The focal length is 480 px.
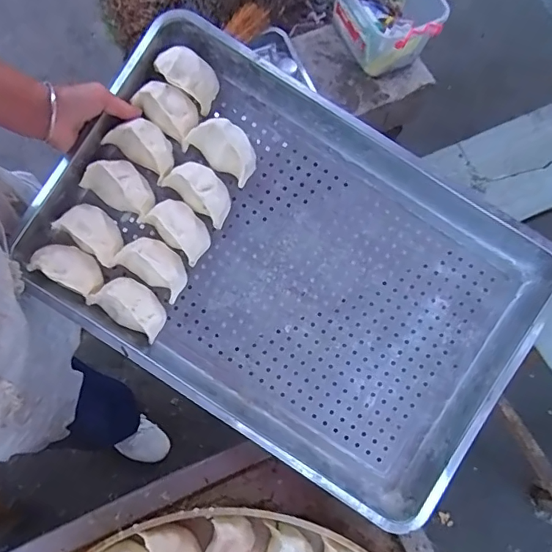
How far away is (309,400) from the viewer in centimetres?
60.5

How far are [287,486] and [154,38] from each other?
0.587m

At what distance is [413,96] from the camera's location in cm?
128.8

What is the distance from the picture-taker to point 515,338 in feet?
1.955

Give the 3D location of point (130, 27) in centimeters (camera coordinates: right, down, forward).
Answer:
(-42.6, -72.6, 139.6)

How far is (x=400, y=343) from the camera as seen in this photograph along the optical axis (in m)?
0.619

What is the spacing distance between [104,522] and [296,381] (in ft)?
0.946

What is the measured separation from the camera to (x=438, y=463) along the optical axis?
56.7 centimetres

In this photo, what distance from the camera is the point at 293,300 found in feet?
2.038

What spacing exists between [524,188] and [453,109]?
36.8 cm

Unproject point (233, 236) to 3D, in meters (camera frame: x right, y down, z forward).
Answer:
(-0.056, -0.051, 0.624)

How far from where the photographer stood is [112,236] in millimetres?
578

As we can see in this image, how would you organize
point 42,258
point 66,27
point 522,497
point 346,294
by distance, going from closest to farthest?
point 42,258 → point 346,294 → point 522,497 → point 66,27

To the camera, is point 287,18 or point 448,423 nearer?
point 448,423

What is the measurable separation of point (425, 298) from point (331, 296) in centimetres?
12.1

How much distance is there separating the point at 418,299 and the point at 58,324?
525 mm

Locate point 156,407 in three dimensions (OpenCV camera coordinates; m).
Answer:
(-0.314, 0.346, 1.227)

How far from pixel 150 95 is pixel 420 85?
988 mm

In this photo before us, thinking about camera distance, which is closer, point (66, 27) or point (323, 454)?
point (323, 454)

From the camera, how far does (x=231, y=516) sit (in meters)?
0.504

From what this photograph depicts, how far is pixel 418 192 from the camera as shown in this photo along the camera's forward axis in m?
0.618

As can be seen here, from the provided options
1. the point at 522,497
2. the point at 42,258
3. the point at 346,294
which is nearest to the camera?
the point at 42,258
